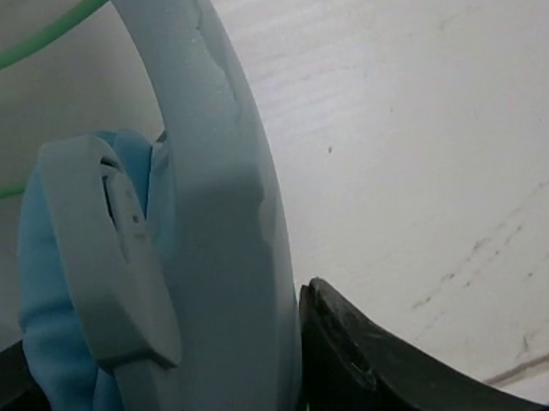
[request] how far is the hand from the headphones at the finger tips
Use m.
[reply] 0.071m
